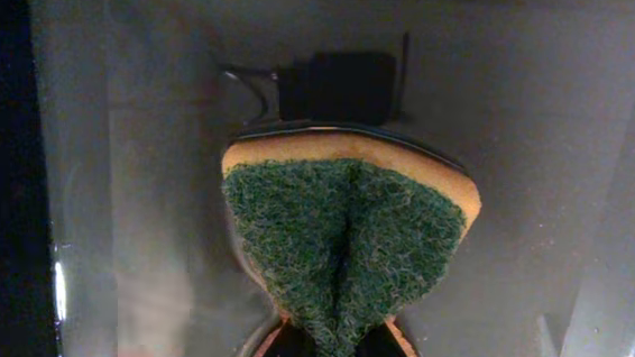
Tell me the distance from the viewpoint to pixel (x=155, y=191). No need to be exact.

Roughly 99 mm.

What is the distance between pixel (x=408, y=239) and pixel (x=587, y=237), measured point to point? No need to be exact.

Roughly 63 mm.

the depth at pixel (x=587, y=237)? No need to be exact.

Roughly 98 mm.

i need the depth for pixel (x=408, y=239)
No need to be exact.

Roughly 73 mm.

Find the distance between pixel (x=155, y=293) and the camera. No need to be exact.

Roughly 106 mm.

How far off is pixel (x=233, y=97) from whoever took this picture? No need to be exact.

Roughly 93 mm.

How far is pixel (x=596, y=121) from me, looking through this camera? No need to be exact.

Roughly 91 mm.

